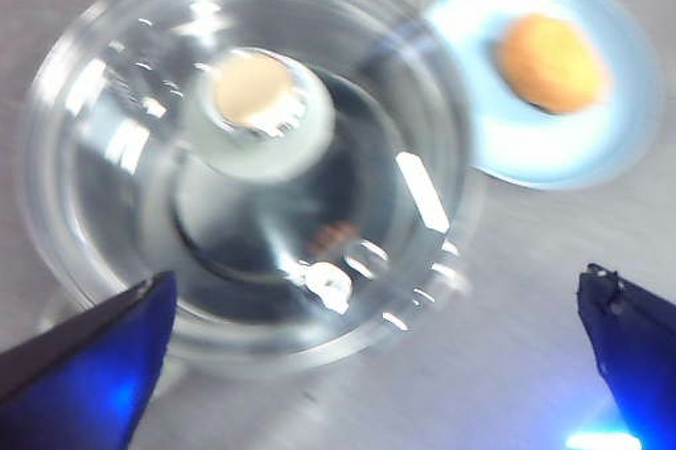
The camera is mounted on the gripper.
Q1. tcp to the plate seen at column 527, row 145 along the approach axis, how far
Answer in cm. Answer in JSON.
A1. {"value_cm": 34.9}

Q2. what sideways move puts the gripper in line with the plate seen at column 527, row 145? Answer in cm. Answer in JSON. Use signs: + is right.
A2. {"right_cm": 11.9}

